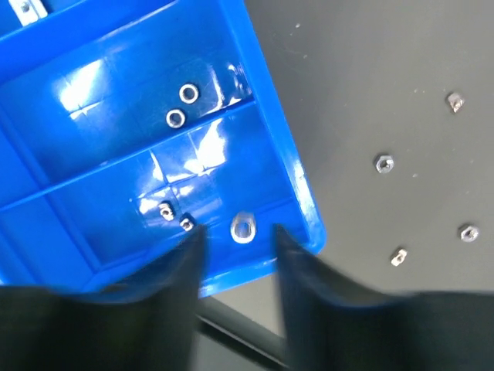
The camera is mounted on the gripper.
Looking at the gripper, is the blue tray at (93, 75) off to its left or its right?
Answer: Left
Does aligning the hand with the tiny silver nut at (468, 232) involve moving right?
Answer: Yes
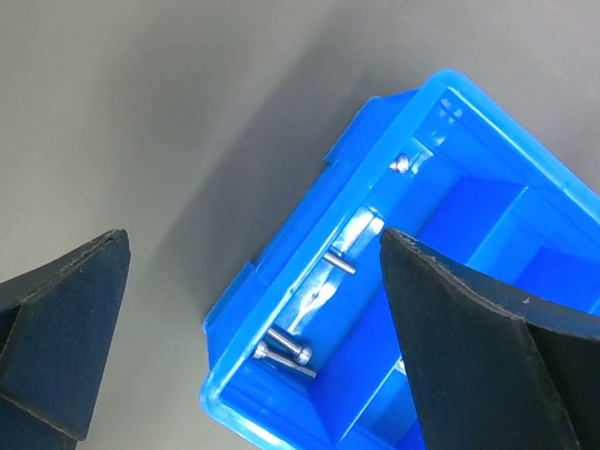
Looking at the gripper, is the blue tray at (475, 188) off to its left or its right?
Answer: Right
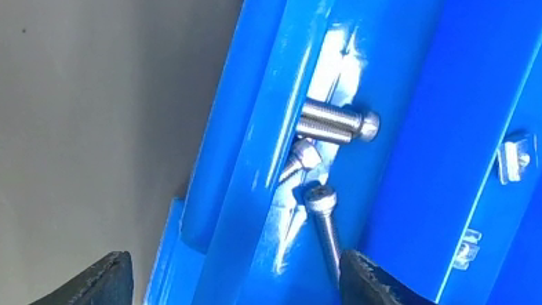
Looking at the gripper, is the bright blue rectangular plastic tray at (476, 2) off to its left or its right?
Answer: Right
